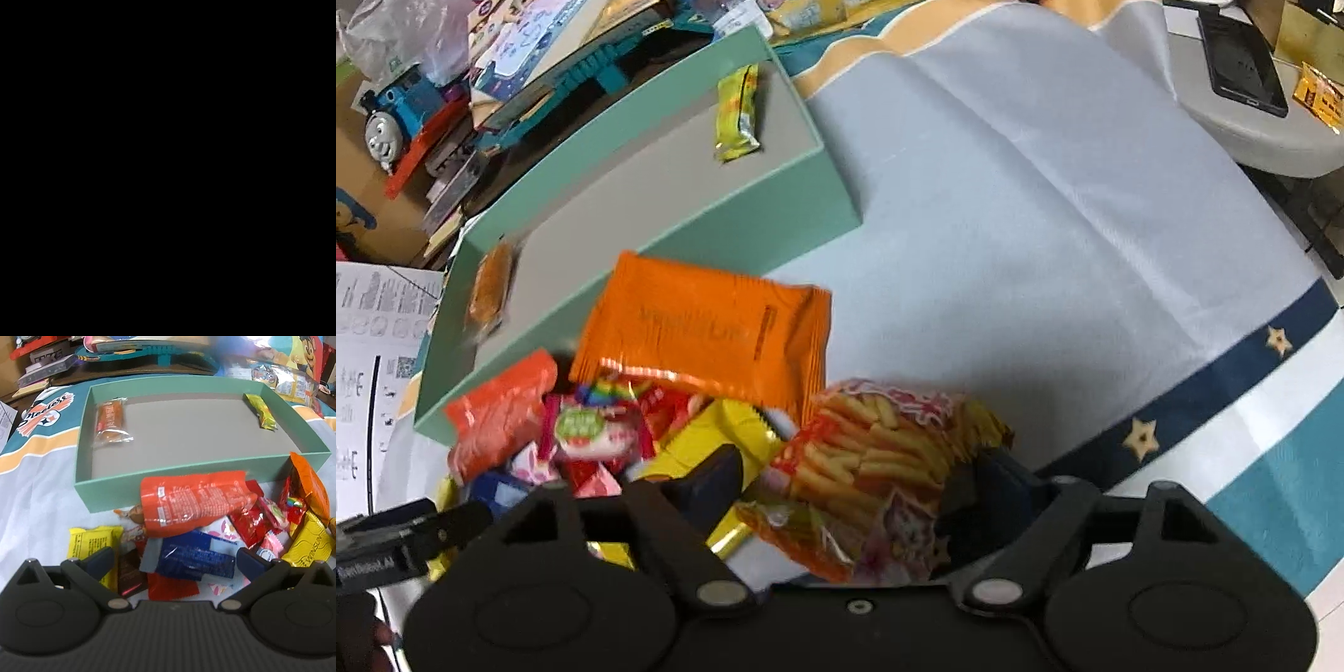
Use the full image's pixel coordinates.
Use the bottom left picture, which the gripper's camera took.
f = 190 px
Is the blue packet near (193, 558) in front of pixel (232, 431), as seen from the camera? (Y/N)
Y
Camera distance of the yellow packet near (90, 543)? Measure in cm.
It's about 17.8 cm away.
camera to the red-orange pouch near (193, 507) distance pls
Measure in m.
It's about 0.178 m away.
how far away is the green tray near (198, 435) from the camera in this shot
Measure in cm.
Looks like 29.7 cm.
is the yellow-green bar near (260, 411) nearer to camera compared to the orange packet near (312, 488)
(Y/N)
N
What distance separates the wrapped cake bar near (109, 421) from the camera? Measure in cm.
It's about 26.3 cm away.
